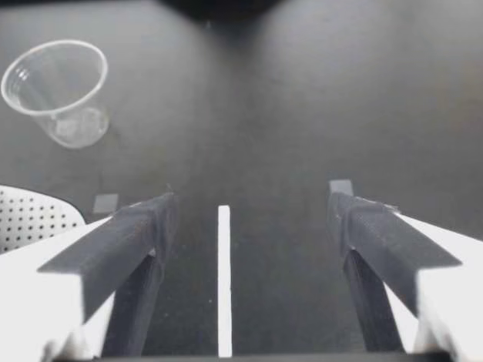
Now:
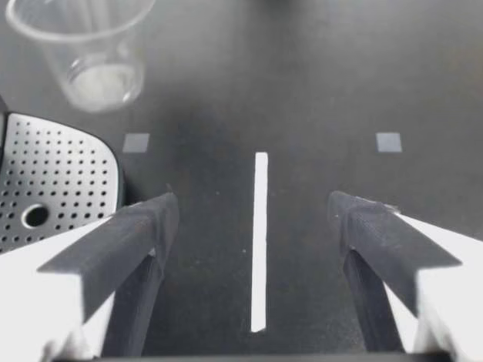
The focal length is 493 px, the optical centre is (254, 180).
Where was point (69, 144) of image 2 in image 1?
[41, 210]
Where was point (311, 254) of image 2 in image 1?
[273, 299]
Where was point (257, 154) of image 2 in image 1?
[220, 207]
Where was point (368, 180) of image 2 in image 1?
[324, 225]
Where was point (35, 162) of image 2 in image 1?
[8, 229]
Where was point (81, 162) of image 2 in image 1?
[52, 226]
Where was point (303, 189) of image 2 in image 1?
[263, 237]
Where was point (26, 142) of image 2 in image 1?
[0, 211]
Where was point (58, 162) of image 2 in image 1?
[30, 227]
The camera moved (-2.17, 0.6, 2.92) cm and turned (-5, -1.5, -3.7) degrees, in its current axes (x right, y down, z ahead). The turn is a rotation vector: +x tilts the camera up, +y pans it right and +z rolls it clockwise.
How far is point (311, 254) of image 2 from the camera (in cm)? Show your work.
Same point in image 1: (273, 299)
Lens distortion: small
With the camera's turn undone = (273, 299) rotated by (5, 1.5, 3.7) degrees = (279, 256)
Disparity in x = 279 - 311 = -32 px
Pixels from centre = 279 - 254 = 25 px
Depth = (focal length · move right - pixels from centre · move ahead) / disparity = (493 · (-2.17) - 25 · 2.92) / (-32) = (-1069.81 - 73) / (-32) = -1142.81 / (-32) = 35.7 cm
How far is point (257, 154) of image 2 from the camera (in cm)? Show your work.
Same point in image 1: (220, 207)
Lens distortion: small
With the camera's turn undone = (220, 207) rotated by (5, 1.5, 3.7) degrees = (233, 162)
Disparity in x = 233 - 257 = -24 px
Pixels from centre = 233 - 254 = -21 px
Depth = (focal length · move right - pixels from centre · move ahead) / disparity = (493 · (-2.17) - (-21) · 2.92) / (-24) = (-1069.81 - (-61.32)) / (-24) = -1008.49 / (-24) = 42.0 cm
